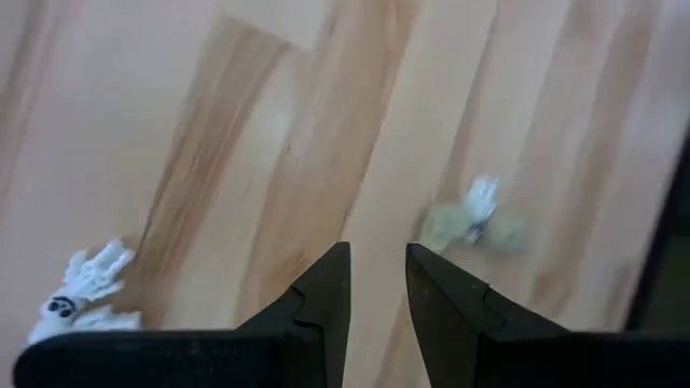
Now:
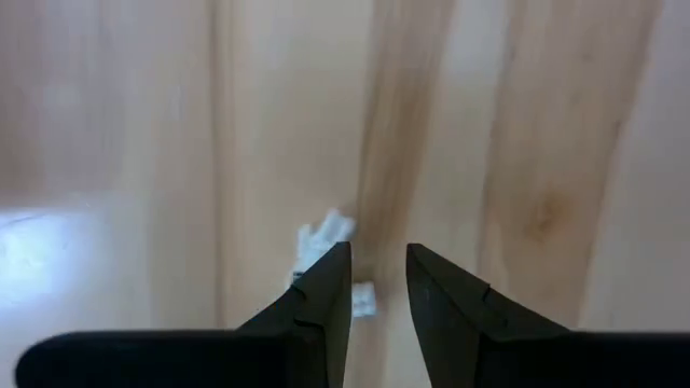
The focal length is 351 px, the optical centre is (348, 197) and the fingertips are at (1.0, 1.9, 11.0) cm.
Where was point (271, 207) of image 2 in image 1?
[44, 229]
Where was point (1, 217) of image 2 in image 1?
out of view
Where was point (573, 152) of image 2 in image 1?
[317, 227]
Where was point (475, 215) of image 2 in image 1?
[243, 261]
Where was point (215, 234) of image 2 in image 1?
out of view
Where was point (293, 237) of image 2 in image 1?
[64, 261]
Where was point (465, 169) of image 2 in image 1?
[240, 225]
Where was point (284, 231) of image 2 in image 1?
[54, 254]
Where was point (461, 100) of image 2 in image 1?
[246, 175]
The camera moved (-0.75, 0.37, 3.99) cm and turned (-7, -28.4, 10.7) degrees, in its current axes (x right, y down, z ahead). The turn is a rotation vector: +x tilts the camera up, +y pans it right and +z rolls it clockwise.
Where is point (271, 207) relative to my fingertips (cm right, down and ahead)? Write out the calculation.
In image 1: (44, 229)
Lens distortion: small
Without the rotation = (44, 229) rotated by (7, 28.4, -10.7) degrees = (275, 212)
Parallax in y = 212 − 207 = 5 px, too small to triangulate
Estimated depth ≈ 13.4 cm
Right of the camera = (x − centre x) × depth / focal length = (271 − 348) × 13.4 / 351 = -2.9 cm
Down from the camera = (y − centre y) × depth / focal length = (207 − 197) × 13.4 / 351 = 0.4 cm
Offset = (right, down, depth) − fingertips = (-2.9, 0.4, 13.4) − (1.0, 1.9, 11.0) = (-3.9, -1.5, 2.4) cm
Between the fingers? no
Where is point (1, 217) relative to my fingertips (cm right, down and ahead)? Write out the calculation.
In image 1: out of view, so can't triangulate
Estimated depth ≈ 14.9 cm
Right of the camera ≈ -14.9 cm
Down from the camera ≈ 0.9 cm
Offset = (right, down, depth) − fingertips = (-14.9, 0.9, 14.9) − (1.0, 1.9, 11.0) = (-15.9, -1.0, 3.9) cm
Between the fingers? no
